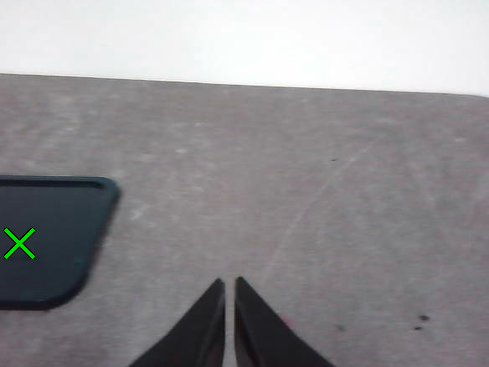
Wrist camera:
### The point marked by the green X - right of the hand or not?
no

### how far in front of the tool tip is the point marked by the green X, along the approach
16.4 cm

